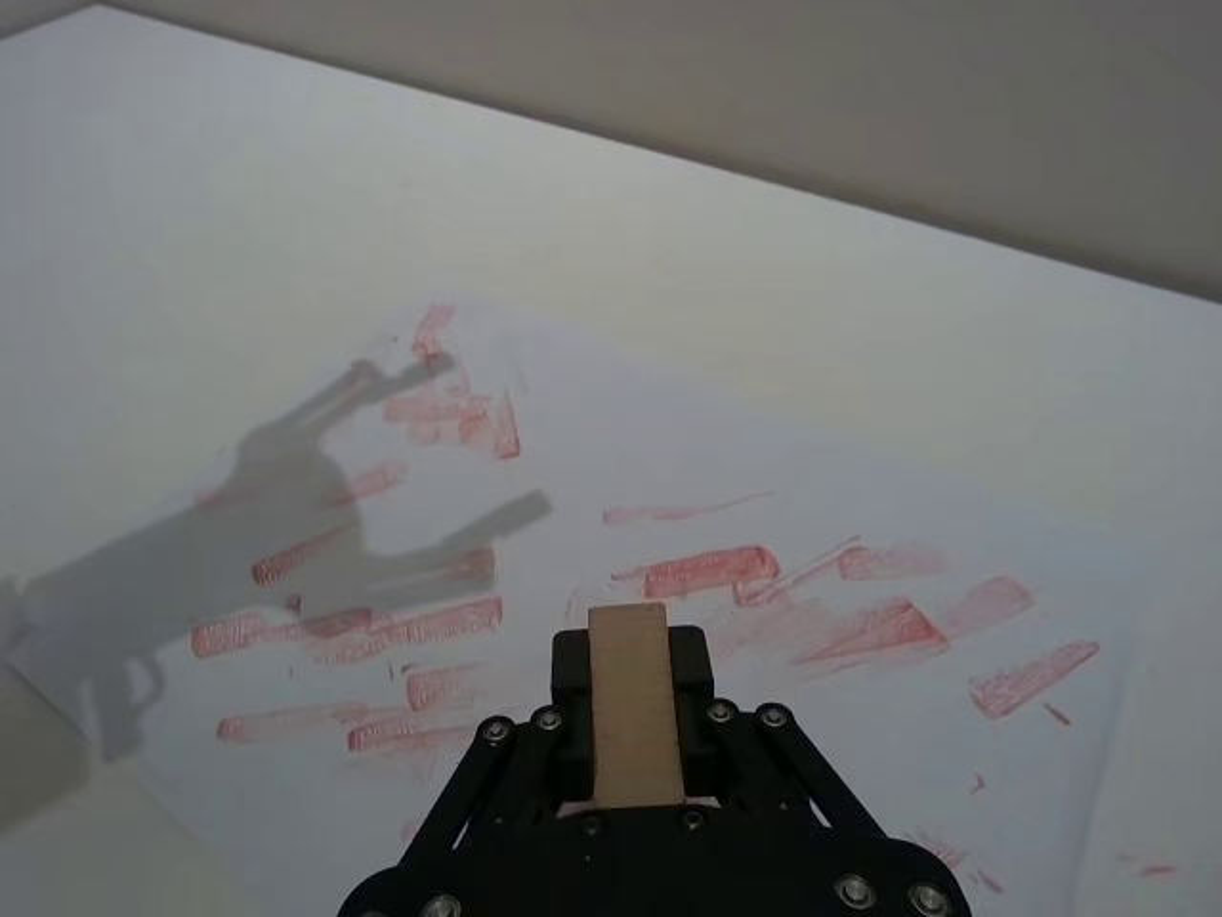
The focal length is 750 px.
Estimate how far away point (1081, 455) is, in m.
0.248
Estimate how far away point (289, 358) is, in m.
0.316
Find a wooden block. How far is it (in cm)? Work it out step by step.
Location: (638, 768)
Opposite edges: (593, 707), (673, 704)
Span in the image = sqrt((673 - 593)**2 + (707 - 704)**2) = 80 px
Physical span ~ 1.6 cm
Depth = focal length * physical span / span in the image = 750 * 1.6 / 80 = 15.0 cm
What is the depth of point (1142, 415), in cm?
25.6
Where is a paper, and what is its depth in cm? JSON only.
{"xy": [294, 648], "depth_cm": 23.0}
